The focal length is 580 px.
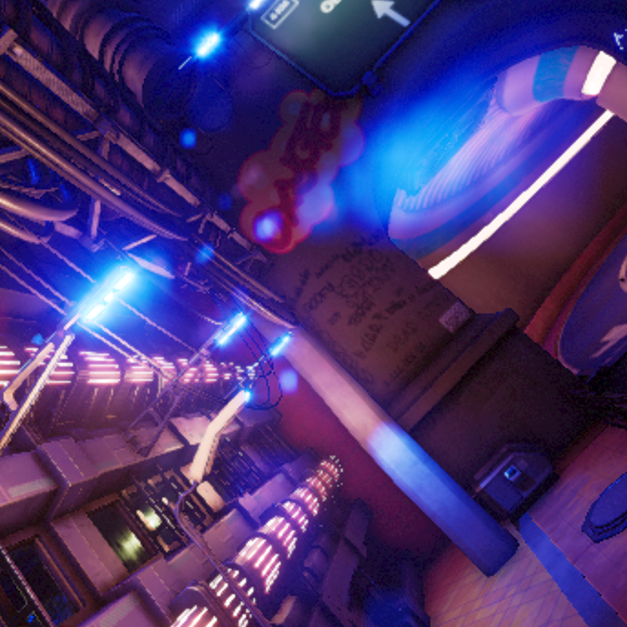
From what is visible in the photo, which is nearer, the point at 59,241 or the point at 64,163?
the point at 64,163

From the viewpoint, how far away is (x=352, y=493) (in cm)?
2281

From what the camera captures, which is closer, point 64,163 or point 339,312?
point 64,163

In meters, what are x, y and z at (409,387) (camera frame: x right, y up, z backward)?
(3.05, -2.32, -20.79)

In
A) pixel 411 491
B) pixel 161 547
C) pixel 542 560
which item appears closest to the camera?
pixel 161 547

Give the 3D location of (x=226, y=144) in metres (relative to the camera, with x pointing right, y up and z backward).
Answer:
(-3.54, 6.87, -22.64)

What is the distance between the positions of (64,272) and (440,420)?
13112 millimetres

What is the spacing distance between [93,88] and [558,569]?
1409 centimetres

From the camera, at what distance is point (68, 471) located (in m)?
8.36

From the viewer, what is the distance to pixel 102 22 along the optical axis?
20492 mm

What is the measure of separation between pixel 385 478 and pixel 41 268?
14545 mm

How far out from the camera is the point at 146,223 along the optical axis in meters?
8.12

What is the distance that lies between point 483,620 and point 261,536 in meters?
6.40

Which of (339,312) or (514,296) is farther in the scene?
(514,296)

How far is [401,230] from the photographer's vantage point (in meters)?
35.3

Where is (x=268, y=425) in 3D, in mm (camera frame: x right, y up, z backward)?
(-1809, -4021, -22343)

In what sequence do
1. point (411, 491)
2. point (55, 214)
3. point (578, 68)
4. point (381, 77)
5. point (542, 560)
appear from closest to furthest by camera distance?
point (55, 214), point (542, 560), point (411, 491), point (381, 77), point (578, 68)

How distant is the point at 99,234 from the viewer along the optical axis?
11.2m

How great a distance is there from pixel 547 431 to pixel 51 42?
17712mm

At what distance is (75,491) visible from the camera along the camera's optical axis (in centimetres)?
843

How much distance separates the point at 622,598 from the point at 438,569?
33.6ft

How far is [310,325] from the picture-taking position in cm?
2151

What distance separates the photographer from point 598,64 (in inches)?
1160
